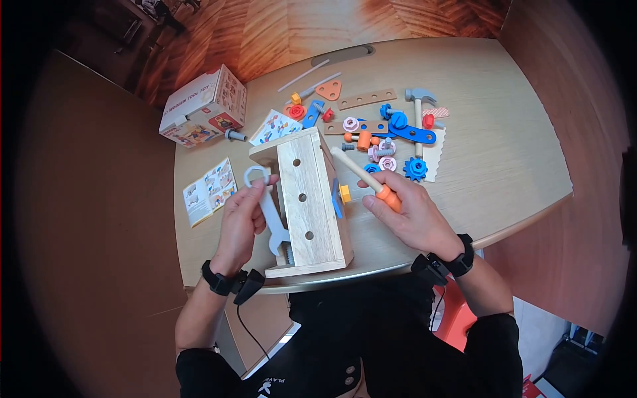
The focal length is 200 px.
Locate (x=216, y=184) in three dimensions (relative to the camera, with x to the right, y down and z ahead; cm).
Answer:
(-27.5, -3.8, 46.8)

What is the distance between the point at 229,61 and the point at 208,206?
1.252 ft

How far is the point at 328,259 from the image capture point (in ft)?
0.853

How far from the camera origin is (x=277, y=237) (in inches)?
11.72

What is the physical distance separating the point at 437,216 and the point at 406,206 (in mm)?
45

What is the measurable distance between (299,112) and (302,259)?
32.4cm

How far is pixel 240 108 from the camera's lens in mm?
461

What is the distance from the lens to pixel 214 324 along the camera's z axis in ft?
0.854

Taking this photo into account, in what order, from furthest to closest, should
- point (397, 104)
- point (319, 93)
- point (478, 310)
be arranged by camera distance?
point (319, 93) → point (397, 104) → point (478, 310)

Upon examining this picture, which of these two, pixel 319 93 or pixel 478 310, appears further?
pixel 319 93

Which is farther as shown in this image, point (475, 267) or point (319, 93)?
point (319, 93)

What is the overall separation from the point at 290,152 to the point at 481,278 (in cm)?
34.6

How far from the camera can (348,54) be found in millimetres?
442

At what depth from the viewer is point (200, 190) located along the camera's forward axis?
47.2 cm

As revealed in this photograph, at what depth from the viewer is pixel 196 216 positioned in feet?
1.528

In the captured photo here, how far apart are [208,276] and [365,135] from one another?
1.219ft

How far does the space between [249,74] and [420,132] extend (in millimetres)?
474

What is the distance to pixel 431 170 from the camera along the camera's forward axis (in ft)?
1.178

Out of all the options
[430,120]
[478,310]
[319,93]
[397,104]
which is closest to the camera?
[478,310]

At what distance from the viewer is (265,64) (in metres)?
0.453

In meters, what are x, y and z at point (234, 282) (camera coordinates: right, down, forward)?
(-0.141, 0.130, 0.277)

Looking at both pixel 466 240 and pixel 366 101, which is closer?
pixel 466 240

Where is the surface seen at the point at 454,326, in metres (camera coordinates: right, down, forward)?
(0.490, 0.483, 0.542)
